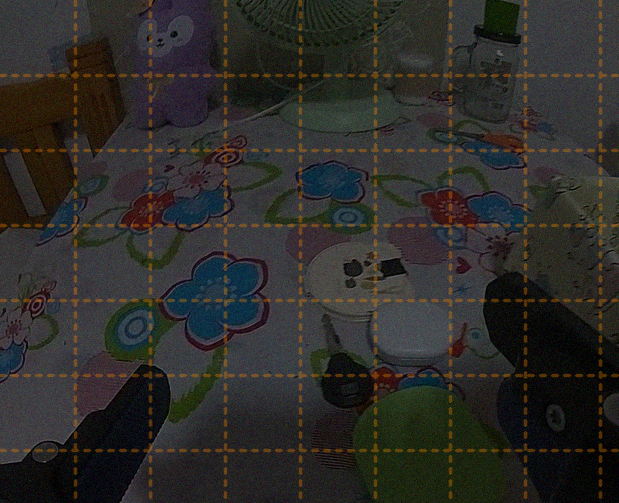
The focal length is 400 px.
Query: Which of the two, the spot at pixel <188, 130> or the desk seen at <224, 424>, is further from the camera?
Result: the spot at pixel <188, 130>
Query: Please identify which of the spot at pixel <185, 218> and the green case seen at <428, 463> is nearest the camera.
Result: the green case seen at <428, 463>
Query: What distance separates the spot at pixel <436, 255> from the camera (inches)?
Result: 12.4 inches
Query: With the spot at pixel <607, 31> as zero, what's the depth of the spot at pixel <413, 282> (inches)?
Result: -9.8 inches
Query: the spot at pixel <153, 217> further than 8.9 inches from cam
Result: yes
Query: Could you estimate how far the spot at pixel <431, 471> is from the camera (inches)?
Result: 7.1 inches
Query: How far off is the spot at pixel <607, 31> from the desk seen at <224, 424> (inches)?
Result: 36.2 inches
